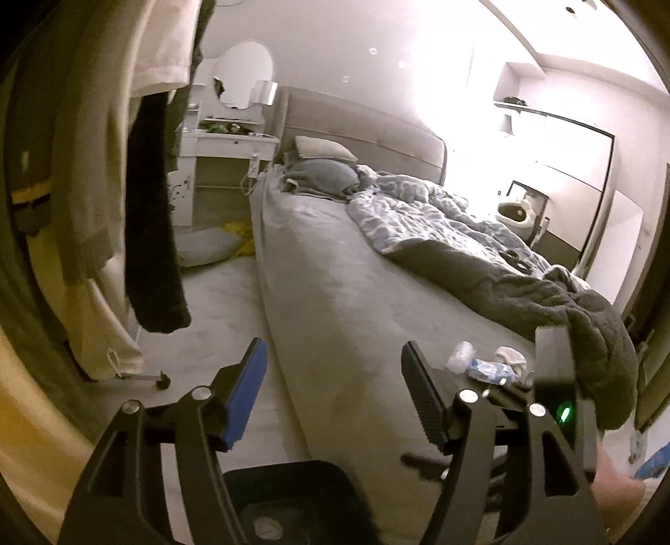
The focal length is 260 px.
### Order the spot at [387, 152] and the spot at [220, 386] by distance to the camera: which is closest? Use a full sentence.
In the depth comparison of the spot at [387, 152] and the spot at [220, 386], the closer one is the spot at [220, 386].

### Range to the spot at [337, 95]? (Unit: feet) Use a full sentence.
The camera is separated from the spot at [337, 95] by 5.2 feet.

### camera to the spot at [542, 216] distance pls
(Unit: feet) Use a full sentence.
The depth of the spot at [542, 216] is 5.5 feet.

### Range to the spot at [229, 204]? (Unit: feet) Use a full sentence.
Along the camera's viewing axis, the spot at [229, 204] is 5.2 feet out.

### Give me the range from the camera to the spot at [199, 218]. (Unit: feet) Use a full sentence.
The distance from the camera to the spot at [199, 218] is 5.0 feet.

